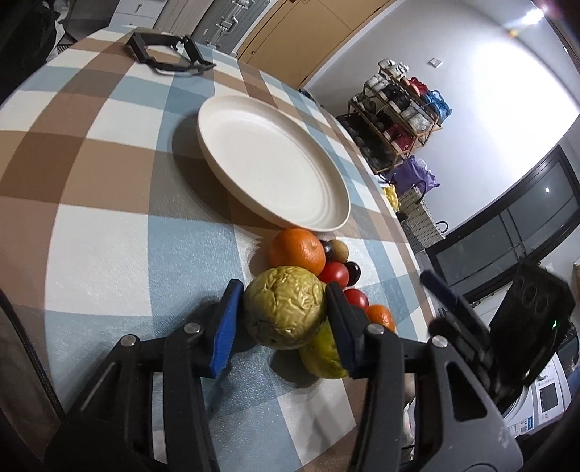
**Question:** As seen in the frame, should the wrinkled yellow-green fruit at 285,298 be carried up or down to reach the plate at 268,163?
A. down B. up
**Answer:** B

**Question:** From the camera's point of view, does the wrinkled yellow-green fruit at 285,298 need to move closer or farther to get to the plate at 268,163?
A. farther B. closer
**Answer:** A

**Question:** Would the gripper, opening to 2cm, be wide enough for the wrinkled yellow-green fruit at 285,298?
A. No B. Yes
**Answer:** A

